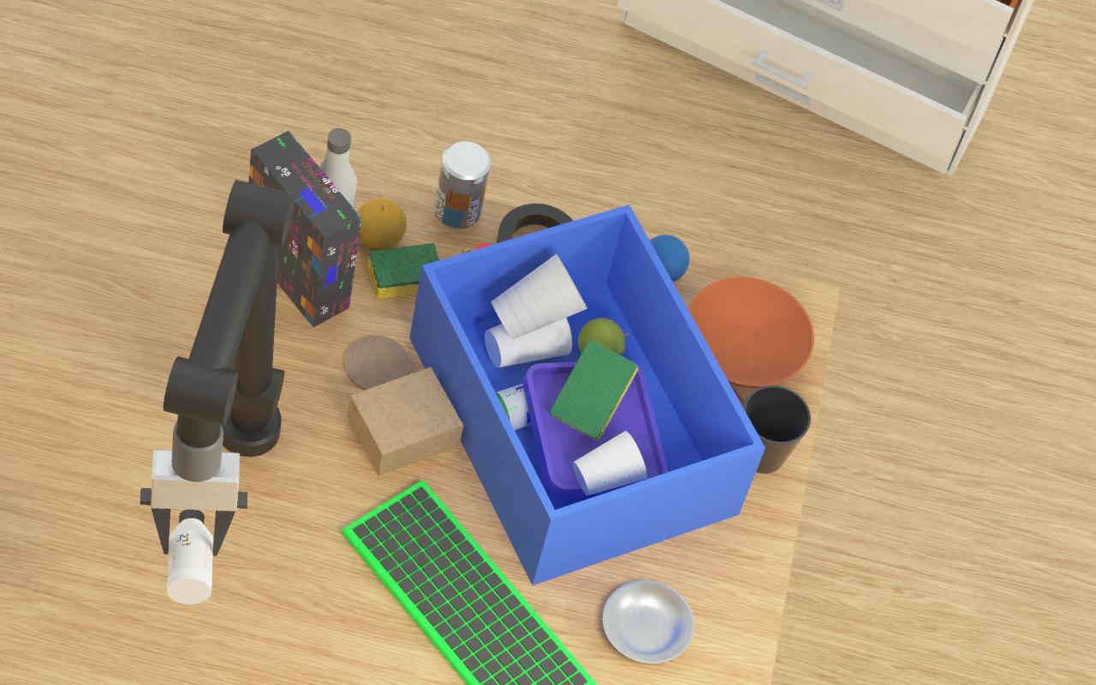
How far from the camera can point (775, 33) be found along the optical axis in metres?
4.58

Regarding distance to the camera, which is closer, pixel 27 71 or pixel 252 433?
pixel 252 433

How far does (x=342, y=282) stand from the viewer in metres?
3.58

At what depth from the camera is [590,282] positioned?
3699 millimetres

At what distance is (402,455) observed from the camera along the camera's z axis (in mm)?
3491

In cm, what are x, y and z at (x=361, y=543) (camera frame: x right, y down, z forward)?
(-23.6, 25.4, 343.5)

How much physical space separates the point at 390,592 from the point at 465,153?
2.056ft

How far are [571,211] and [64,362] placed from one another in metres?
1.30

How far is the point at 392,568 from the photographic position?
342.0cm

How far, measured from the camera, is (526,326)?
139.04 inches

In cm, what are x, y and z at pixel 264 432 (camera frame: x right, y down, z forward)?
(-36.4, 11.6, 348.0)

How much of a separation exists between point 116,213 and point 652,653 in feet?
3.12

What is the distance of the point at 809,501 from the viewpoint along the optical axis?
14.315 feet

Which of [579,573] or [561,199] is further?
[561,199]

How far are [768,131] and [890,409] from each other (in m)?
0.59

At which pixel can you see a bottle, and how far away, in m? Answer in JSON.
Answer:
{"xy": [190, 559], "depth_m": 3.158}

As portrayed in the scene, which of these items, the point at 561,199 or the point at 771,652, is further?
the point at 561,199

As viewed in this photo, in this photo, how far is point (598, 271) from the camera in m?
3.69
